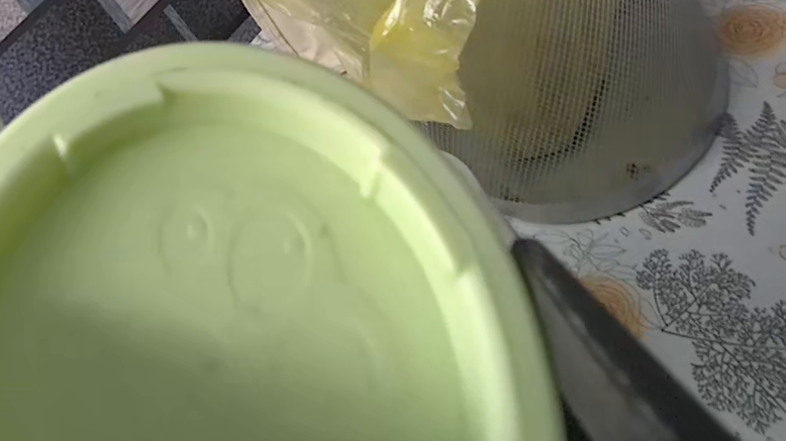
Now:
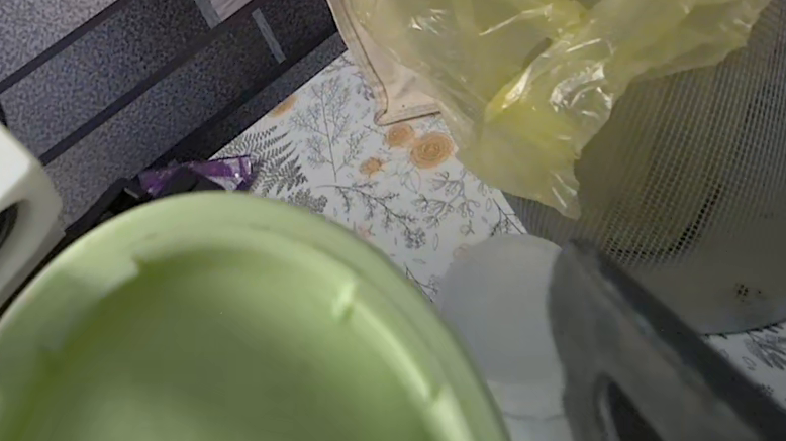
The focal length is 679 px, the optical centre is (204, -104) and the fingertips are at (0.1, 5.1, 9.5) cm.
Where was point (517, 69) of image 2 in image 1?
out of view
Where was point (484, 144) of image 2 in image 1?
[374, 75]
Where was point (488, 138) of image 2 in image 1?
[376, 68]
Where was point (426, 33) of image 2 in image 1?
out of view
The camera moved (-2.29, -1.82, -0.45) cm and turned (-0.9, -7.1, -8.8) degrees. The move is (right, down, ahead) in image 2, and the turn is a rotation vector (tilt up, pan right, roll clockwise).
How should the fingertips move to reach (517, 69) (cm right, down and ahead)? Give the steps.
In image 1: out of view, so can't triangulate
Depth ≈ 29.7 cm
Right of the camera ≈ 13.7 cm
Down from the camera ≈ 7.1 cm
From the fingertips = (right, down, depth) - fingertips = (13.7, 7.1, 29.7) - (0.1, 5.1, 9.5) = (13.6, 2.0, 20.2) cm
Is that point where the fingertips would close? no
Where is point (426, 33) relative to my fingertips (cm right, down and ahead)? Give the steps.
In image 1: out of view, so can't triangulate
Depth ≈ 32.9 cm
Right of the camera ≈ 10.7 cm
Down from the camera ≈ 6.2 cm
From the fingertips = (right, down, depth) - fingertips = (10.7, 6.2, 32.9) - (0.1, 5.1, 9.5) = (10.6, 1.1, 23.4) cm
Is that point where the fingertips would close? no
